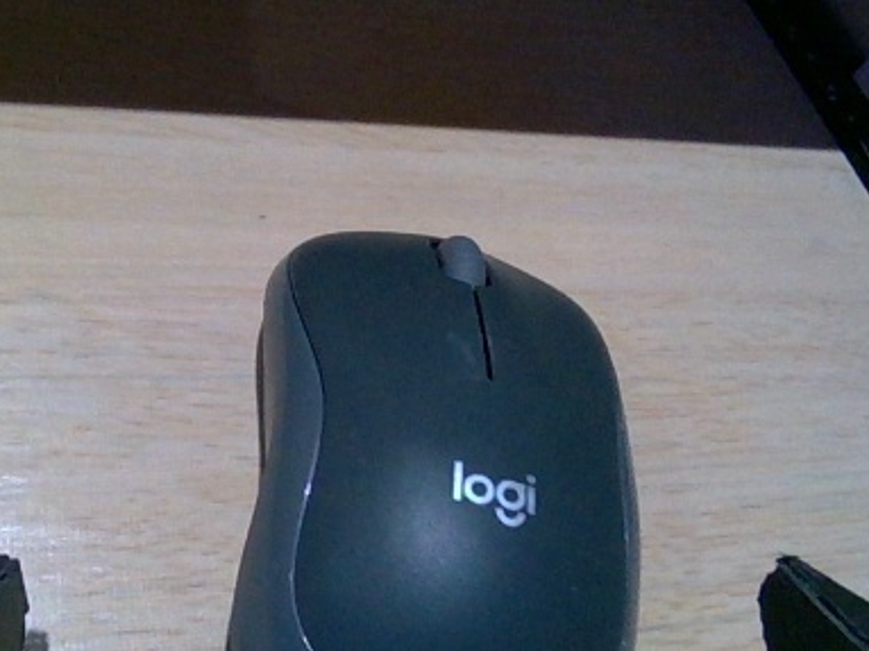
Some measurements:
Question: How deep is the mouse relative to the fingertips, in the gripper's pointing direction (m)? Number only.
Answer: 0.011

Question: Need to align with the mouse: what's my horizontal and vertical correction (m)? Number only. Count left and up as positive.
Answer: -0.007, +0.002

